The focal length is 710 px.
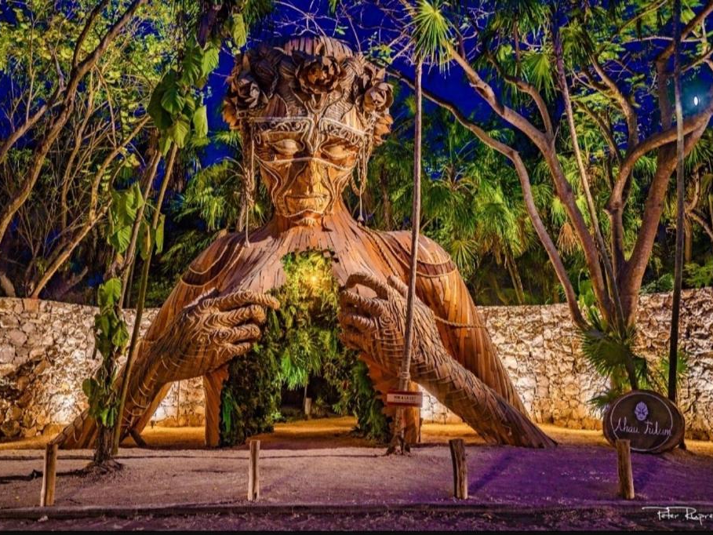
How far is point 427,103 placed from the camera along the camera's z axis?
15.7 metres

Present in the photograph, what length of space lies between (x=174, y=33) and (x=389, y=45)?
4.13 metres

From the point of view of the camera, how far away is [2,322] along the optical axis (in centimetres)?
1052

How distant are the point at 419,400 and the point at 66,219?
11582 millimetres

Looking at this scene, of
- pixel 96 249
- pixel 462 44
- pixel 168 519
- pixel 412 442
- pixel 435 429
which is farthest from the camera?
pixel 96 249

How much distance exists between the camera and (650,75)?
37.5ft

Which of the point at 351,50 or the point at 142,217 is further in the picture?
the point at 351,50

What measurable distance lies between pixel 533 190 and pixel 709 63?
497 centimetres

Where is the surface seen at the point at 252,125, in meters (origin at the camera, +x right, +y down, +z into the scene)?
(-1.21, -1.66, 8.24)

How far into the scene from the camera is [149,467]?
660 centimetres

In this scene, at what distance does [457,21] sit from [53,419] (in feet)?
28.4

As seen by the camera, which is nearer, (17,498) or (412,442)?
(17,498)

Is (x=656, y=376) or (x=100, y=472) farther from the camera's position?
(x=656, y=376)

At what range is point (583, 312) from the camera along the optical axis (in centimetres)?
1226

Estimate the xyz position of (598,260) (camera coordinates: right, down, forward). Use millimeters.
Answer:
(3418, -105, 10029)

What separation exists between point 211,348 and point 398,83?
8.90 metres

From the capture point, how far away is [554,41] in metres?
10.1

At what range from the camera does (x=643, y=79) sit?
36.8ft

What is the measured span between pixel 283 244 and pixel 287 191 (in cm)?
64

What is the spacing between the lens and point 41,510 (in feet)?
16.1

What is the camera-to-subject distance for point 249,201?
8.65 metres

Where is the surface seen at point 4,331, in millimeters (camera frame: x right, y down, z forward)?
(-5292, 961, 10515)

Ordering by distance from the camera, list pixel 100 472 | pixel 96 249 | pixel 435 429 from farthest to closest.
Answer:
pixel 96 249 → pixel 435 429 → pixel 100 472
